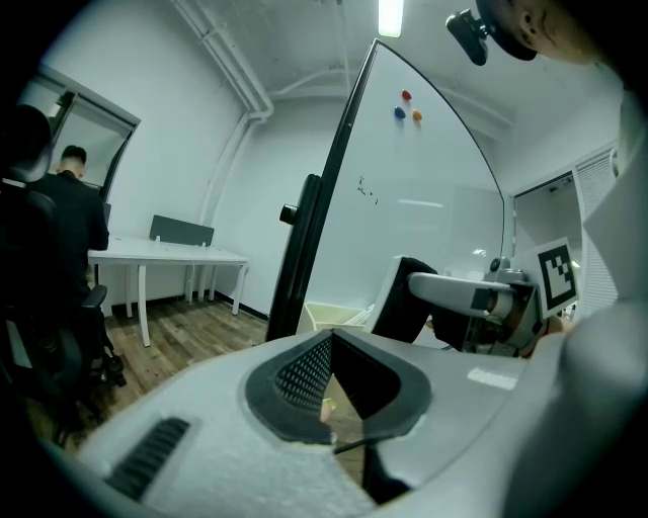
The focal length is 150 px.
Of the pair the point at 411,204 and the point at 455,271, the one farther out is the point at 455,271.
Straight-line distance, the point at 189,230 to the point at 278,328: 80.5 in.
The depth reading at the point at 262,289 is 71.4 in.
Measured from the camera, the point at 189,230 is 56.9 in away.
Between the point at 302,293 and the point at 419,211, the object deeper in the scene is the point at 419,211.
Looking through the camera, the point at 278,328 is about 7.4 in away.
